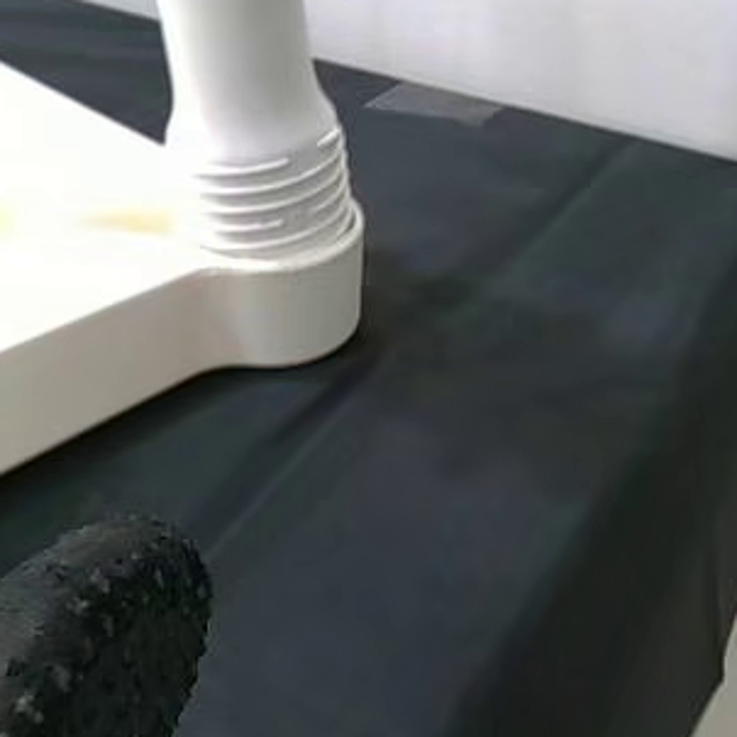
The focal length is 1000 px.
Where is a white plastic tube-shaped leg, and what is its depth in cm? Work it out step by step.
Location: (252, 125)
Opposite edges: (171, 75), (308, 53)
Apparent size = √((308 - 171)² + (75 - 53)²) = 139 px
Real size ≈ 3.9 cm
Distance = focal length × real size / apparent size = 1000 × 3.9 / 139 = 28.1 cm
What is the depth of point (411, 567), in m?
0.256
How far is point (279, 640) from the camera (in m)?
0.239
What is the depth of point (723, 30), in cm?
39.9
